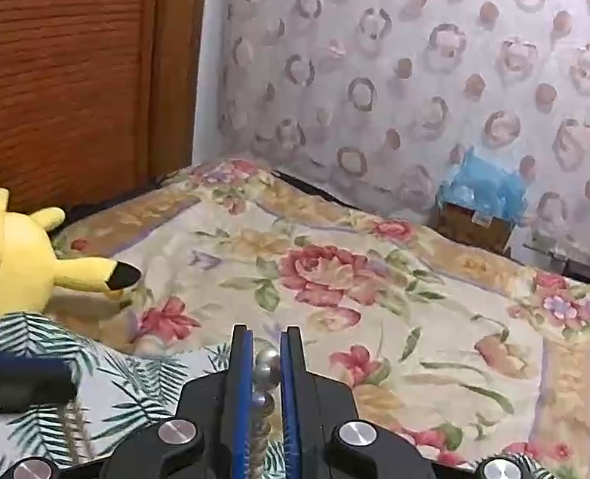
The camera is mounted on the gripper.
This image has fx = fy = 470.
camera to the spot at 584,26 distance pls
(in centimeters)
Approx. 146.2cm.
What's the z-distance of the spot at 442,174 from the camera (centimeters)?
Approx. 199.7cm.
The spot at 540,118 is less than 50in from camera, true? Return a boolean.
False
